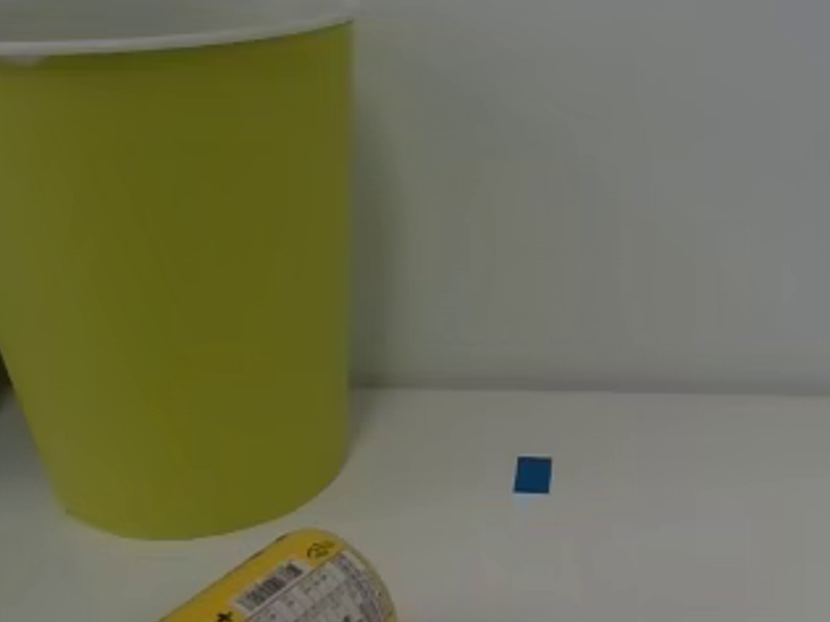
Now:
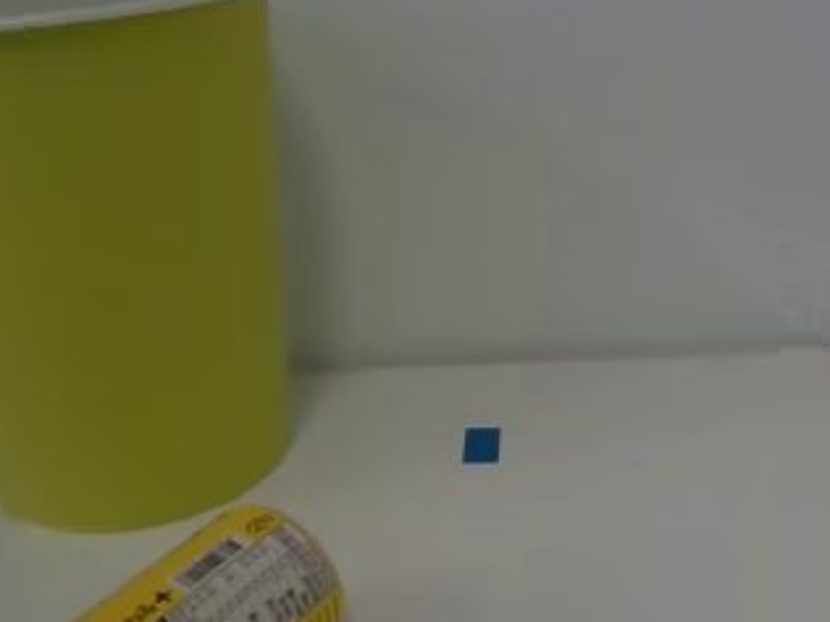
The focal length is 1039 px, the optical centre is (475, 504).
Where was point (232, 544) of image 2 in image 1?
[293, 569]
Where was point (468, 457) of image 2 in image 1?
[519, 486]
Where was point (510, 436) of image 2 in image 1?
[562, 467]
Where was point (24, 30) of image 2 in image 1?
[124, 53]
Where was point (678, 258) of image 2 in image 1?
[738, 299]
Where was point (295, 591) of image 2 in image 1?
[352, 619]
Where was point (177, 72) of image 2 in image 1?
[266, 99]
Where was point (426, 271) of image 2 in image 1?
[487, 296]
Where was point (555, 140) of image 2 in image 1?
[624, 176]
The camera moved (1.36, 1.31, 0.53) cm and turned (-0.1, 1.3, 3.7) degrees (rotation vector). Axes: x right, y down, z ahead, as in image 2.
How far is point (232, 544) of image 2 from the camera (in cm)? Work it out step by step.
Same point in image 1: (293, 569)
Lens distortion: small
Without the rotation = (293, 569) rotated by (0.1, -1.3, -3.7) degrees = (273, 580)
Shift in x = 273 - 232 = 41 px
Pixels from centre = 273 - 475 = -202 px
Depth = (focal length · move right - pixels from centre · move ahead) / shift = (1039 · 1.36 - (-202) · 0.53) / 41 = (1413.04 - (-107.06)) / 41 = 1520.1 / 41 = 37.1 cm
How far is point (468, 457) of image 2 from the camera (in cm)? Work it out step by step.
Same point in image 1: (519, 486)
Lens distortion: small
Without the rotation = (519, 486) rotated by (0.1, -1.3, -3.7) degrees = (494, 482)
Shift in x = 494 - 468 = 26 px
Pixels from centre = 494 - 475 = 19 px
Depth = (focal length · move right - pixels from centre · move ahead) / shift = (1039 · 1.36 - 19 · 0.53) / 26 = (1413.04 - 10.07) / 26 = 1402.97 / 26 = 54.0 cm
